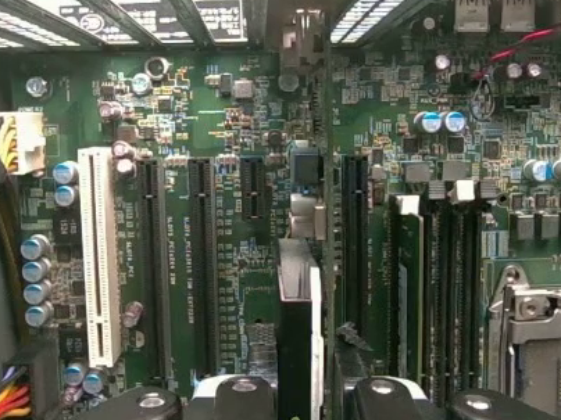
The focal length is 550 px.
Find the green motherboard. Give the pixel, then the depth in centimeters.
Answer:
(529,114), 22.2 centimeters

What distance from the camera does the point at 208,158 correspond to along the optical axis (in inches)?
8.66

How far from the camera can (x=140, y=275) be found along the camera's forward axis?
0.226m

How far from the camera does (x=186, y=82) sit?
0.707 ft

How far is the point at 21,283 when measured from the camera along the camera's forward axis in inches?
8.71

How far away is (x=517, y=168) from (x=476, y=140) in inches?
0.82

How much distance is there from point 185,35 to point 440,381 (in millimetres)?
175

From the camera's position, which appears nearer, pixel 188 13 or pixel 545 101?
pixel 188 13

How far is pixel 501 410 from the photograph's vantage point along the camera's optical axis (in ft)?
0.317

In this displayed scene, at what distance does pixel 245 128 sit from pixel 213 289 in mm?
67

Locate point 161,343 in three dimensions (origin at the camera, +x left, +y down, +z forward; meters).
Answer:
(0.049, 0.055, 0.229)

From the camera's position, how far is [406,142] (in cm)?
22.2

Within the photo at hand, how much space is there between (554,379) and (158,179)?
187 millimetres

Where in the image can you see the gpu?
(299,319)

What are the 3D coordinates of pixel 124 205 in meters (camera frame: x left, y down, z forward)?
(0.063, -0.002, 0.220)

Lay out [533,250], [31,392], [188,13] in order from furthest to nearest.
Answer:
[533,250] > [31,392] > [188,13]

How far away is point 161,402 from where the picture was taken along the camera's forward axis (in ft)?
0.316

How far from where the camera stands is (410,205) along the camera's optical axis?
0.206 m

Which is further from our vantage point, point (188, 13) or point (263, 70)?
point (263, 70)
